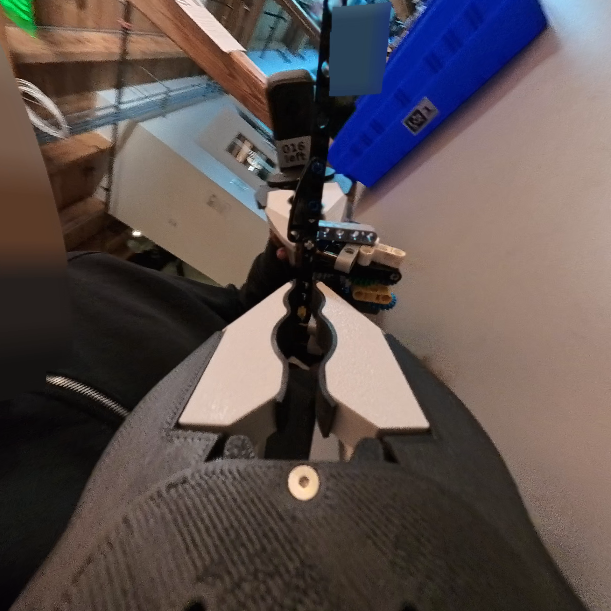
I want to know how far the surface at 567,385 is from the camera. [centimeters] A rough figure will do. About 10 centimeters.
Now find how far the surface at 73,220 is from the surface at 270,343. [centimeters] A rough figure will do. About 513 centimeters.
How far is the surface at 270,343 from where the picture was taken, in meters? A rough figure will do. About 0.09 meters.
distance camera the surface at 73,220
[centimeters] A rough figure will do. About 374 centimeters.
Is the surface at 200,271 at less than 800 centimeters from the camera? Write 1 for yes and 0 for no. 1
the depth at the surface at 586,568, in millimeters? About 72 millimeters.
